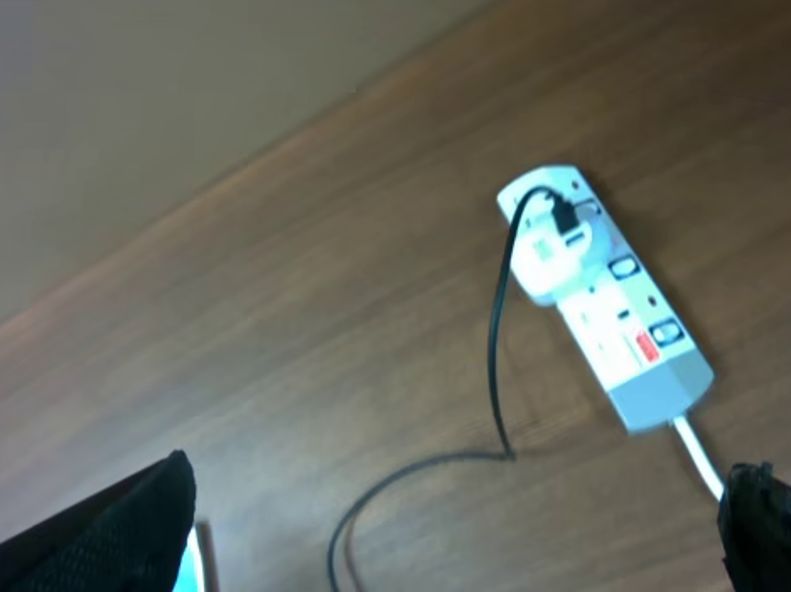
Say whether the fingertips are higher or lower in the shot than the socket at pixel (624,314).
lower
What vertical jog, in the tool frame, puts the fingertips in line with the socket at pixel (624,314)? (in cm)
10.0 centimeters down
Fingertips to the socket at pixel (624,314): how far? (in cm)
29.9 centimeters
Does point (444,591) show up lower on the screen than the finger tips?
yes
